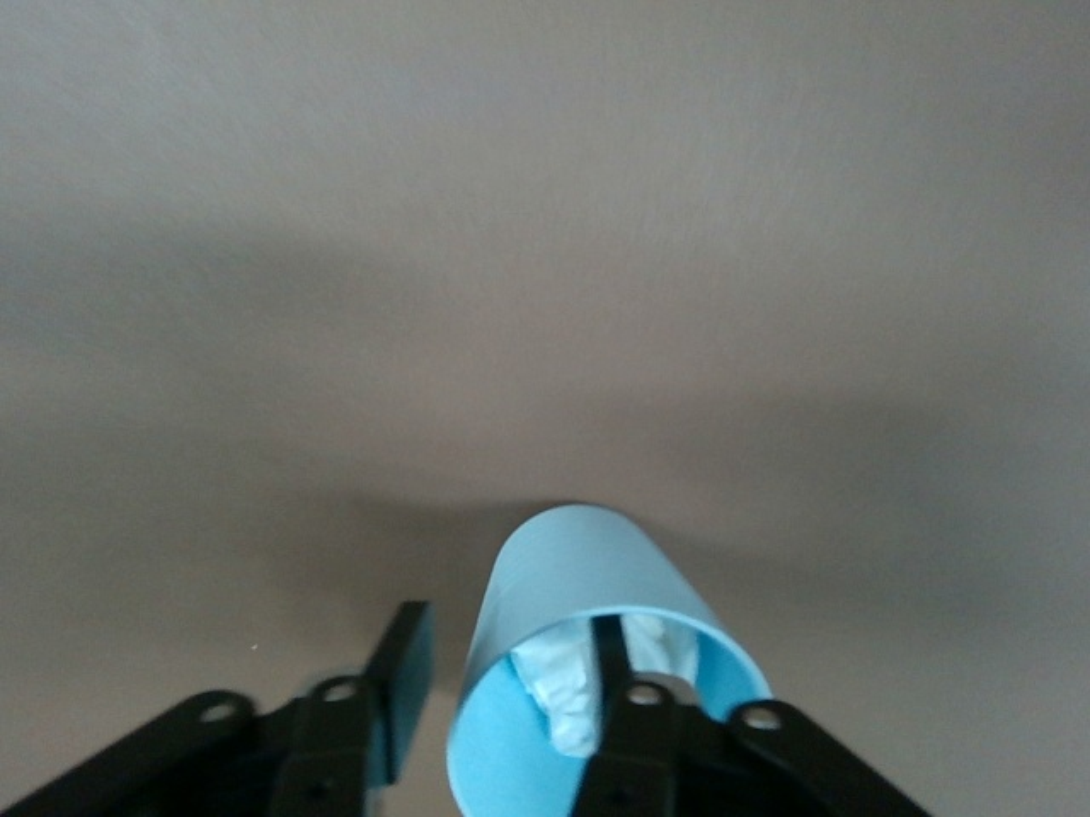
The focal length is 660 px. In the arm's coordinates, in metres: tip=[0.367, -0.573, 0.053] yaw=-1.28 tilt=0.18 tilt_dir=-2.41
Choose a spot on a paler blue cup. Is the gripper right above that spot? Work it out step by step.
Paler blue cup: at (581, 560)
Going straight down, the gripper lands at: (506, 560)
Offset right in the picture ≈ 0.020 m
Offset up in the picture ≈ 0.024 m
Picture right, in the arm's axes = (cos(yaw), sin(yaw)) = (cos(-1.28), sin(-1.28)) = (0.287, -0.958)
Picture up, in the arm's axes = (-sin(yaw), cos(yaw)) = (0.958, 0.287)
Move = offset right · picture right + offset up · picture up = 0.020 · (0.287, -0.958) + 0.024 · (0.958, 0.287) = (0.029, -0.012) m
Target = tip + move = (0.367, -0.573) + (0.029, -0.012) = (0.396, -0.585) m
Distance to move = √(0.029² + (-0.012)²) = 0.031 m
Lined up (within 0.02 m)? 0.031 ≥ 0.02, so no
